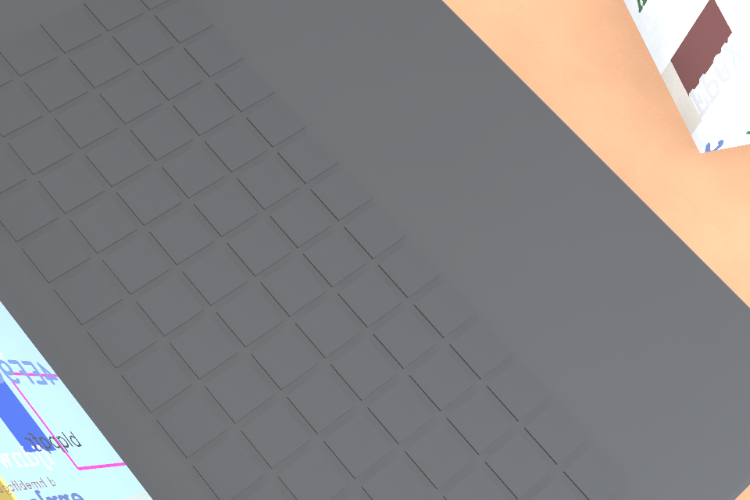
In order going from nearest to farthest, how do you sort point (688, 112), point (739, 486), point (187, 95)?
point (739, 486) < point (187, 95) < point (688, 112)

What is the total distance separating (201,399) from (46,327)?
0.056 m

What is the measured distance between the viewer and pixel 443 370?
0.390 m

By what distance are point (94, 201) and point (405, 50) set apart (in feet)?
0.452

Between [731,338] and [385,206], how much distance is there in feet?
0.442

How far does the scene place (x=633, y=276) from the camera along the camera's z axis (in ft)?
1.387

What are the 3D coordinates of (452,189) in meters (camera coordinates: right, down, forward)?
(0.029, -0.023, 0.427)

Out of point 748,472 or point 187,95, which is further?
point 187,95

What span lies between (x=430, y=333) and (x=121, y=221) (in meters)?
0.113

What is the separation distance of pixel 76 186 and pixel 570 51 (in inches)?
8.44

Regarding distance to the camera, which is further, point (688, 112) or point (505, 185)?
point (688, 112)

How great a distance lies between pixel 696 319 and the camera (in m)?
0.418

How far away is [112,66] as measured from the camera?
1.394ft

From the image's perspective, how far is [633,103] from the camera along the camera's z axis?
0.478 m

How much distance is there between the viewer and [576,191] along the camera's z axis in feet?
1.431

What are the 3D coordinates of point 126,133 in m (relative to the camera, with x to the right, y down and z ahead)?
(-0.089, -0.042, 0.413)

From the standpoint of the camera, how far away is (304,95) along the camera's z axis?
43.5cm

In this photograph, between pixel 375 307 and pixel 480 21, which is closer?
pixel 375 307

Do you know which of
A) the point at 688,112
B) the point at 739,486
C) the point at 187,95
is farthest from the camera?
the point at 688,112

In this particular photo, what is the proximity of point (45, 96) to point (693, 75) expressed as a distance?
0.831 ft

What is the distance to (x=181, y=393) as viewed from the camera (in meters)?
0.371

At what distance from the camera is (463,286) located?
40.8 cm

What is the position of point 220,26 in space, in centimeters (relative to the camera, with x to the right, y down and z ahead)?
(-6.0, -8.6, 44.4)
